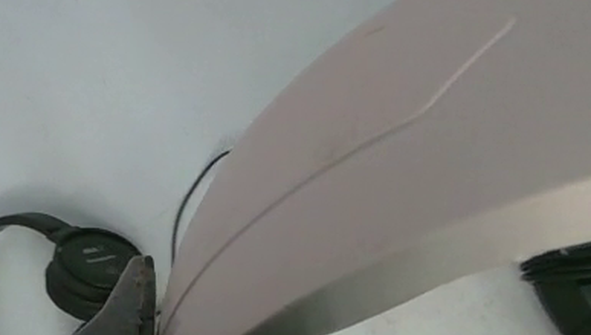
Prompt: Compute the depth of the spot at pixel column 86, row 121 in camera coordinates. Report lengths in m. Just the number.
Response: 0.486

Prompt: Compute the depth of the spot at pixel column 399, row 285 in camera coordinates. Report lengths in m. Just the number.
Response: 0.069

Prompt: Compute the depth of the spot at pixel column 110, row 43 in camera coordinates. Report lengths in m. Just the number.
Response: 0.481

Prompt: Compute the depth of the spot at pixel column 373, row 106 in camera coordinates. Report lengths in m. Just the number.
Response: 0.079

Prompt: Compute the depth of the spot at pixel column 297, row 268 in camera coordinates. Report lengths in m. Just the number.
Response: 0.073

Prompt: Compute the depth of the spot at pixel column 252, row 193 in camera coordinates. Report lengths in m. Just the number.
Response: 0.086

